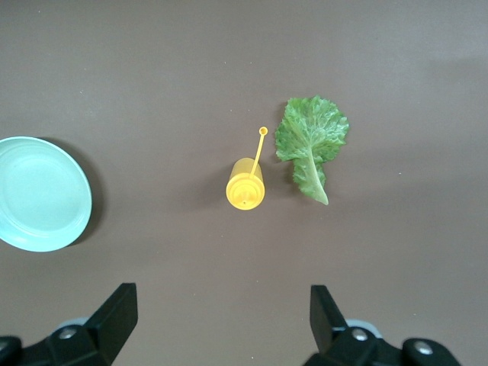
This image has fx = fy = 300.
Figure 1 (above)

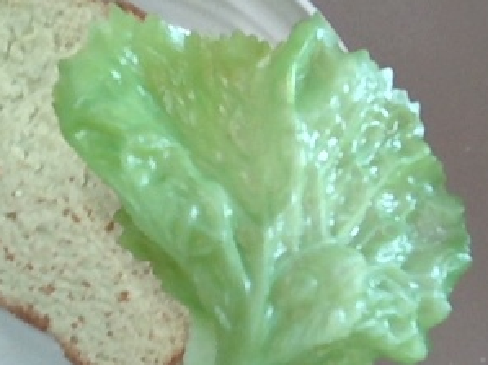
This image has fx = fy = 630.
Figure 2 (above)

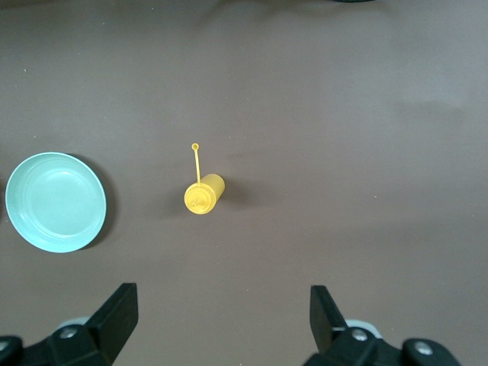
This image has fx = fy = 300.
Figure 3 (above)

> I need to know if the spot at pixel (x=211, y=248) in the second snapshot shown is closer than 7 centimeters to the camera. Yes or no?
no
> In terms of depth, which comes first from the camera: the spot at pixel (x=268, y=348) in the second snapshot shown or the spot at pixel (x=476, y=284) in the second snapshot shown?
The nearer one is the spot at pixel (x=268, y=348) in the second snapshot shown.
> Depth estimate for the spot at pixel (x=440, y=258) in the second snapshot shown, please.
Close to 15.5 centimeters.
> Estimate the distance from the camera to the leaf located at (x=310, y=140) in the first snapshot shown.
Roughly 46.5 centimeters from the viewpoint.
